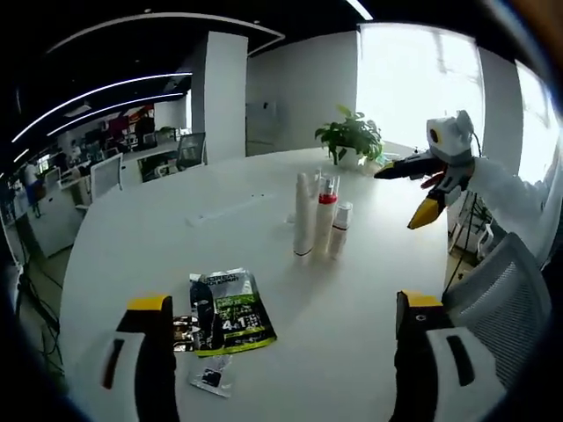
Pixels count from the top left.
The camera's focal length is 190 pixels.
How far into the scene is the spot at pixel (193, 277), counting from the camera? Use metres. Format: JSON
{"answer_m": 0.30}

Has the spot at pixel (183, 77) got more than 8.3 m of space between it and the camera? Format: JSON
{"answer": false}

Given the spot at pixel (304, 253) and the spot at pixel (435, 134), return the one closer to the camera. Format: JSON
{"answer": "spot at pixel (435, 134)"}

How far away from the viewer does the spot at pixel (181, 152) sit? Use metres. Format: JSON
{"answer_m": 1.86}

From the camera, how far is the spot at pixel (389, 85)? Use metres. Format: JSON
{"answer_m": 1.71}

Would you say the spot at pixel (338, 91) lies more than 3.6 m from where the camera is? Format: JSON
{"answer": false}

